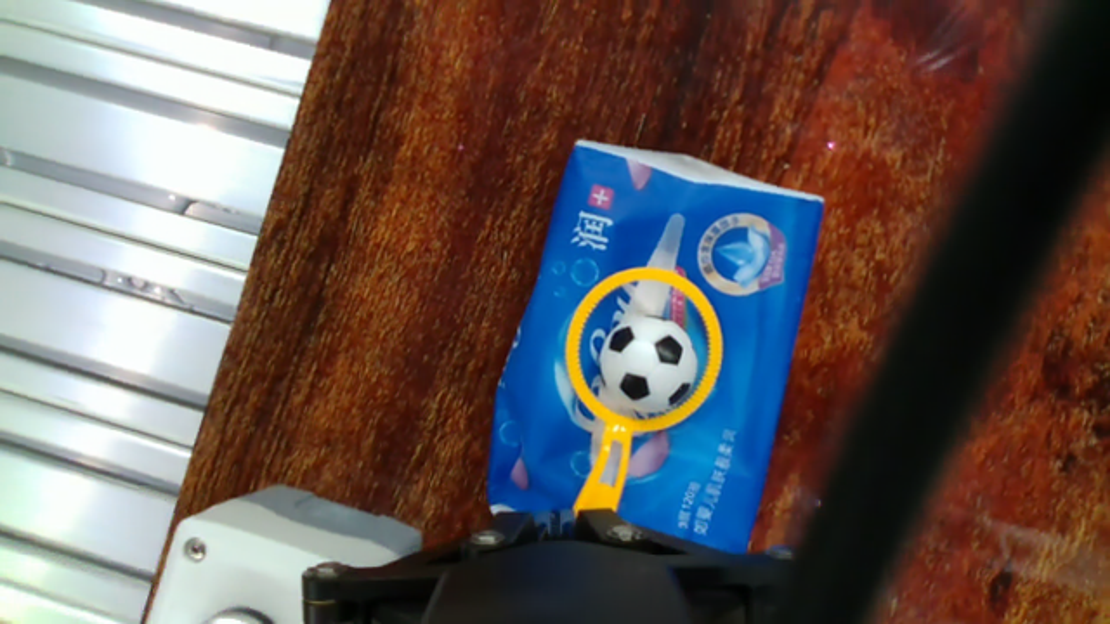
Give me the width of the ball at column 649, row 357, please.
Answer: From the image, the width of the ball at column 649, row 357 is estimated at 3.4 cm.
